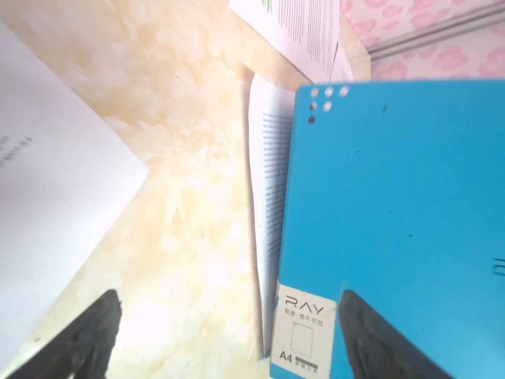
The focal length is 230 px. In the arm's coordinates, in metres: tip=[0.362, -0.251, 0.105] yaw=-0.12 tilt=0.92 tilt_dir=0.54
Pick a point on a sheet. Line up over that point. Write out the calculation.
Sheet: at (21, 176)
Going straight down, the gripper lands at: (124, 255)
Offset right in the image ≈ -0.054 m
Offset up in the image ≈ 0.049 m
Image right, in the arm's axes = (cos(yaw), sin(yaw)) = (cos(-0.12), sin(-0.12)) = (0.993, -0.120)
Image up, in the arm's axes = (-sin(yaw), cos(yaw)) = (0.120, 0.993)
Move = offset right · image right + offset up · image up = -0.054 · (0.993, -0.120) + 0.049 · (0.120, 0.993) = (-0.048, 0.055) m
Goal = tip + move = (0.362, -0.251) + (-0.048, 0.055) = (0.314, -0.196) m
Length of the move = √((-0.048)² + 0.055²) = 0.073 m
Already lined up (within 0.02 m)? 0.073 ≥ 0.02, so no
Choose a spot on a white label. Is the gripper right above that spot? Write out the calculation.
White label: at (302, 349)
Going straight down, the gripper lands at: (124, 255)
Offset right in the image ≈ 0.167 m
Offset up in the image ≈ -0.117 m
Image right, in the arm's axes = (cos(yaw), sin(yaw)) = (cos(-0.12), sin(-0.12)) = (0.993, -0.120)
Image up, in the arm's axes = (-sin(yaw), cos(yaw)) = (0.120, 0.993)
Move = offset right · image right + offset up · image up = 0.167 · (0.993, -0.120) + (-0.117) · (0.120, 0.993) = (0.152, -0.136) m
Goal = tip + move = (0.362, -0.251) + (0.152, -0.136) = (0.514, -0.387) m
Length of the move = √(0.152² + (-0.136)²) = 0.204 m
Lined up (within 0.02 m)? 0.204 ≥ 0.02, so no
